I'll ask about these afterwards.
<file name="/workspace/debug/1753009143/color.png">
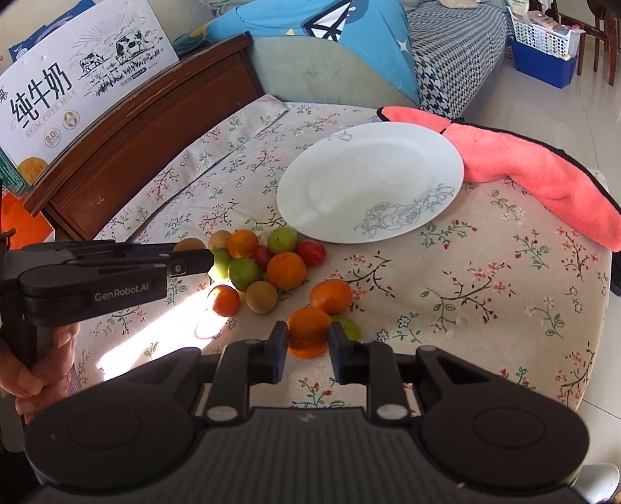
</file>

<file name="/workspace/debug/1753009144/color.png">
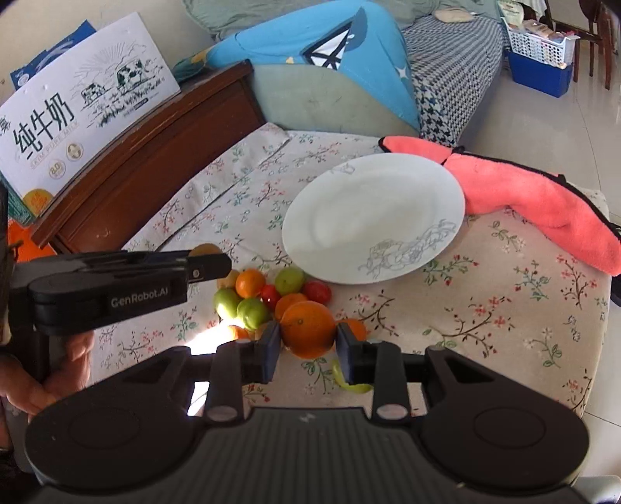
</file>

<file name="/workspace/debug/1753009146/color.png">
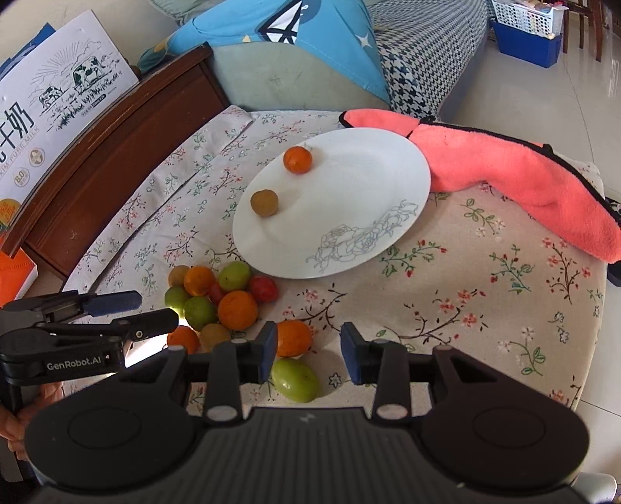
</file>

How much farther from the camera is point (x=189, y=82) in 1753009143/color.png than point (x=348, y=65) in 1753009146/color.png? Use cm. 7.4 cm
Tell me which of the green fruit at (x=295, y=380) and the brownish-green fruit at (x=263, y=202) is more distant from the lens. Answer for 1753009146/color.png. The brownish-green fruit
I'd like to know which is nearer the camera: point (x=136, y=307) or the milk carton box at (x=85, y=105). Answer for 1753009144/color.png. Point (x=136, y=307)
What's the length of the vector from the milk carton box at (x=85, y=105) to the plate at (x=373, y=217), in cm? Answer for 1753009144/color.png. 48.1 cm
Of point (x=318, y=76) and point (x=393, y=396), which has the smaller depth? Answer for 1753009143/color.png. Point (x=393, y=396)
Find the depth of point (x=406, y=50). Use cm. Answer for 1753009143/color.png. 32.6 cm
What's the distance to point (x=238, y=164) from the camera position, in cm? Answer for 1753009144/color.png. 49.2 cm
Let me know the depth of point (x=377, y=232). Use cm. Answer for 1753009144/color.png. 29.2 cm
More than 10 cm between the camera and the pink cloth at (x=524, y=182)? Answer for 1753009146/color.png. Yes
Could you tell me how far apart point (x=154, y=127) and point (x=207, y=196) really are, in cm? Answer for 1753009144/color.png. 15.2 cm
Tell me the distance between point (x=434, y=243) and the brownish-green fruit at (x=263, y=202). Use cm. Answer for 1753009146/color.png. 16.8 cm
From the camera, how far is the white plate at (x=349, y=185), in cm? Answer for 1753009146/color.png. 28.2 cm
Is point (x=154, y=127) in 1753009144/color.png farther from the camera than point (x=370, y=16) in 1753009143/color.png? Yes
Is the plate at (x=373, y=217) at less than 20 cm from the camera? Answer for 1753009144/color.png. No
